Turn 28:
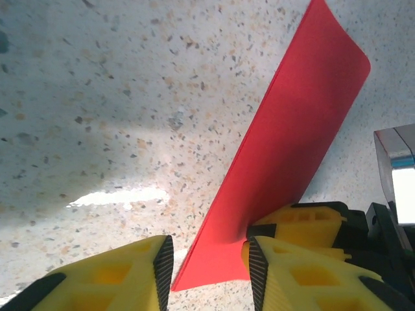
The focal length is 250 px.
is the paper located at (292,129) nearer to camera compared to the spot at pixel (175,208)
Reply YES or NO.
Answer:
NO.
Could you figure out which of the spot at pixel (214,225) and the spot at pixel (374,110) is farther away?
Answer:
The spot at pixel (374,110).
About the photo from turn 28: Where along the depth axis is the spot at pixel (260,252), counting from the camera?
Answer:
7.6cm.
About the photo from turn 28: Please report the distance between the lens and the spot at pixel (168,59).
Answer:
10.0cm.
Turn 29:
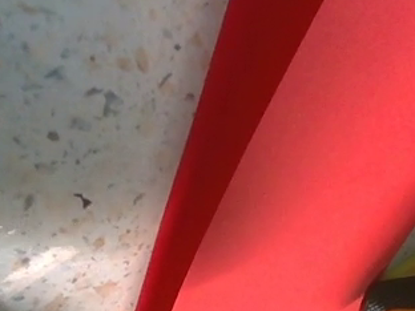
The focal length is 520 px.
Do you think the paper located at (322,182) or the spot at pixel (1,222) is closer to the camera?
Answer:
The spot at pixel (1,222).
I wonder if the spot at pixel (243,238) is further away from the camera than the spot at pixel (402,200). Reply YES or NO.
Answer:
NO.
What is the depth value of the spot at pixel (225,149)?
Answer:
8.8cm.
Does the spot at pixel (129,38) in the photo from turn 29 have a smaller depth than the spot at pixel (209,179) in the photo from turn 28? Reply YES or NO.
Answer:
YES.
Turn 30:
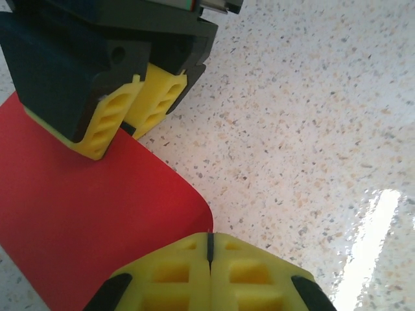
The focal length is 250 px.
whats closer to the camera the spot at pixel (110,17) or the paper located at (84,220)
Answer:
The spot at pixel (110,17).
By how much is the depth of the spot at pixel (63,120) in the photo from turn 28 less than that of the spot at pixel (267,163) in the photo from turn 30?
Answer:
7.0cm.
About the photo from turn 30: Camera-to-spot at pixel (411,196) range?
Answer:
14.4cm.
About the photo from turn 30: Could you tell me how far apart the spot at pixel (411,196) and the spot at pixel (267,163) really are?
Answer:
8.4cm.
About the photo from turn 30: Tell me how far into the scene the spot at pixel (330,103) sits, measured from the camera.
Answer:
16.7cm.
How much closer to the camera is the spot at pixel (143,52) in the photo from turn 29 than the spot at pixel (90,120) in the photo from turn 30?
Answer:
2.5cm.
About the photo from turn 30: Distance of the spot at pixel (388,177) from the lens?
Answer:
14.9cm.
